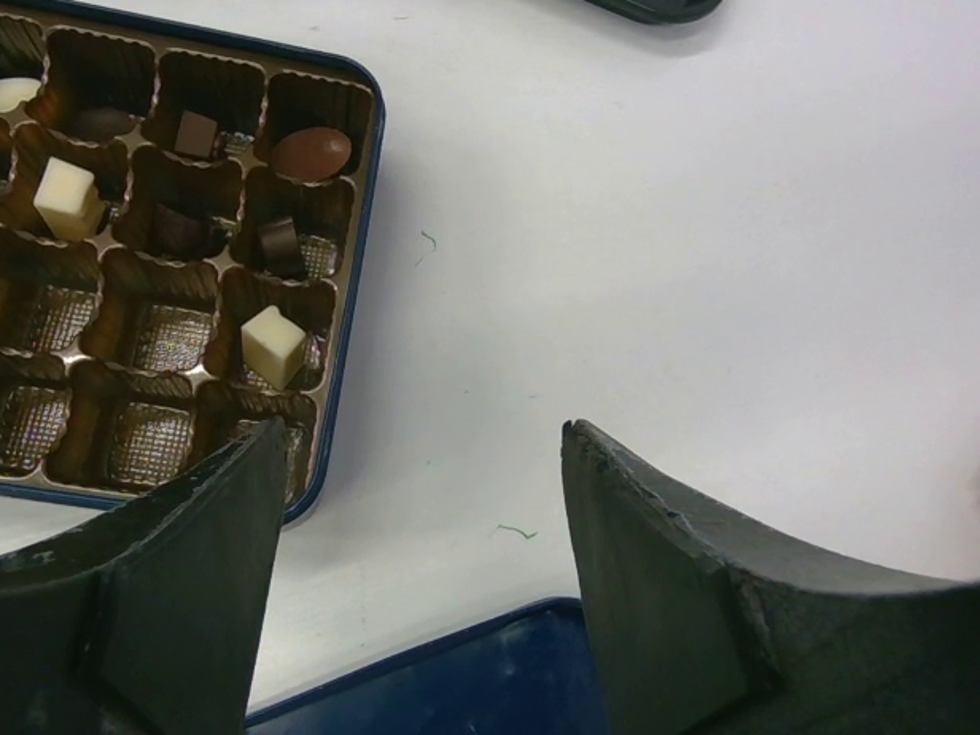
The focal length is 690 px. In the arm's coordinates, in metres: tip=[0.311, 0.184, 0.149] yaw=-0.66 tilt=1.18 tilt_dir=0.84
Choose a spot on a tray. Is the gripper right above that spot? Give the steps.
Tray: at (500, 678)
Where the gripper would land: (368, 492)
Gap right in the picture ≈ 0.052 m
Gap up in the picture ≈ -0.071 m
Picture right, in the arm's axes = (cos(yaw), sin(yaw)) = (cos(-0.66), sin(-0.66)) = (0.790, -0.613)
Picture up, in the arm's axes = (-sin(yaw), cos(yaw)) = (0.613, 0.790)
Move = gap right · picture right + gap up · picture up = 0.052 · (0.790, -0.613) + (-0.071) · (0.613, 0.790) = (-0.002, -0.088) m
Goal = tip + move = (0.311, 0.184) + (-0.002, -0.088) = (0.309, 0.096) m
Distance to move = √((-0.002)² + (-0.088)²) = 0.088 m
Lined up (within 0.02 m)? 0.088 ≥ 0.02, so no
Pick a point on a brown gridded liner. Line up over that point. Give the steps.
Brown gridded liner: at (8, 357)
Where the gripper would land: (368, 492)
Gap right in the picture ≈ -0.131 m
Gap up in the picture ≈ 0.041 m
Picture right, in the arm's axes = (cos(yaw), sin(yaw)) = (cos(-0.66), sin(-0.66)) = (0.790, -0.613)
Picture up, in the arm's axes = (-sin(yaw), cos(yaw)) = (0.613, 0.790)
Move = gap right · picture right + gap up · picture up = -0.131 · (0.790, -0.613) + 0.041 · (0.613, 0.790) = (-0.078, 0.113) m
Goal = tip + move = (0.311, 0.184) + (-0.078, 0.113) = (0.233, 0.297) m
Distance to move = √((-0.078)² + 0.113²) = 0.137 m
Lined up already (within 0.02 m)? 0.137 ≥ 0.02, so no
